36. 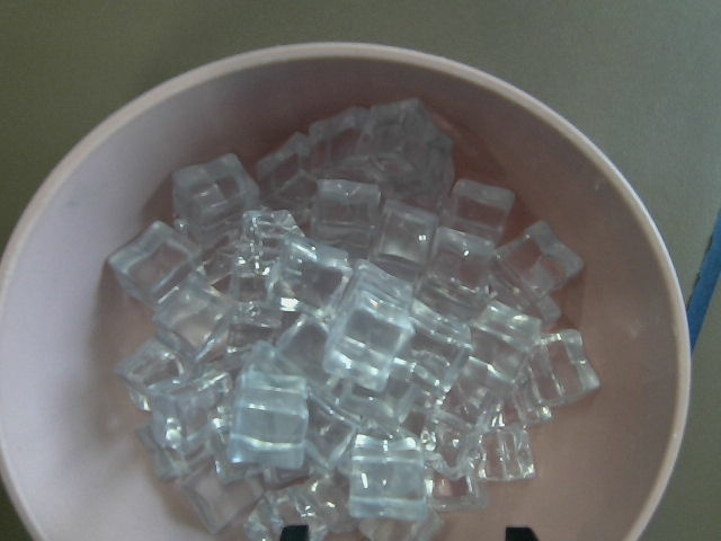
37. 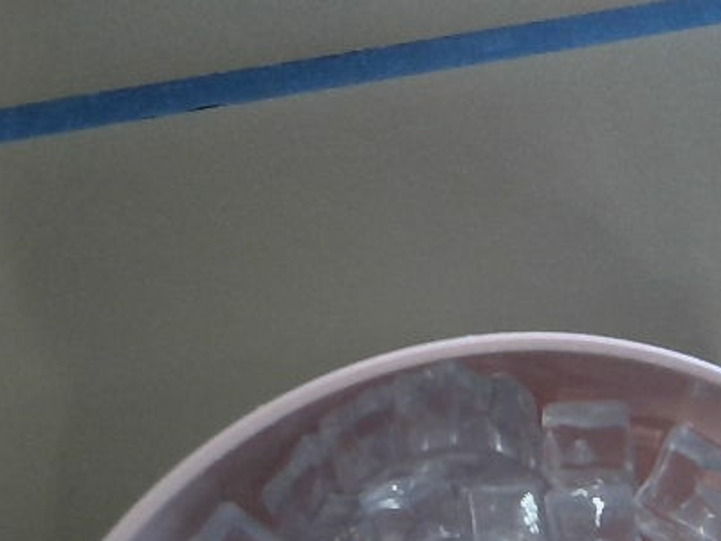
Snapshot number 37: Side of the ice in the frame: right.
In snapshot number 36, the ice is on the left.
